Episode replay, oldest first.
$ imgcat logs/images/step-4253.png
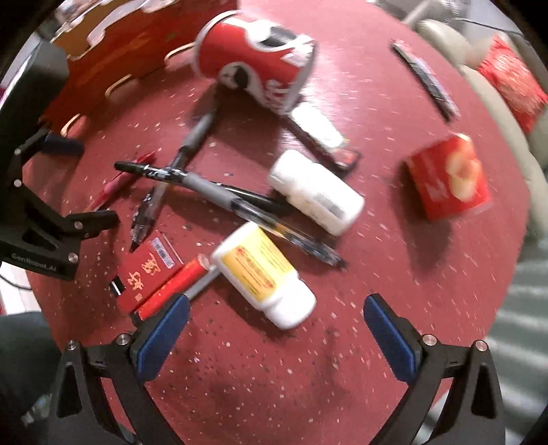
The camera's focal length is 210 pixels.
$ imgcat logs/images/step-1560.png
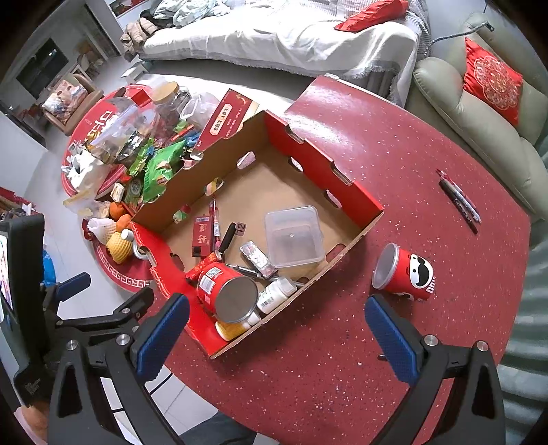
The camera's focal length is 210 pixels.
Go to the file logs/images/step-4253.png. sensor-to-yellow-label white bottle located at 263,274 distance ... 11.4 cm
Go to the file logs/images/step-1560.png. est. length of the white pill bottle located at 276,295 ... 5.8 cm
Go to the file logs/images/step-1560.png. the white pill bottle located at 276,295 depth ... 27.0 cm
